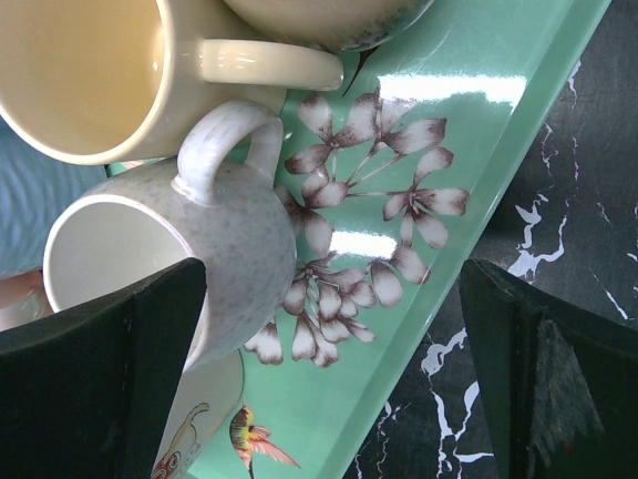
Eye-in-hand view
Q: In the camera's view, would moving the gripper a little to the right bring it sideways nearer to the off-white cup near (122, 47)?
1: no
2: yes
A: 1
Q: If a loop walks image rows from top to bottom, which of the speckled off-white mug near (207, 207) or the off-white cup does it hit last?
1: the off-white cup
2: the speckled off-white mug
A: 2
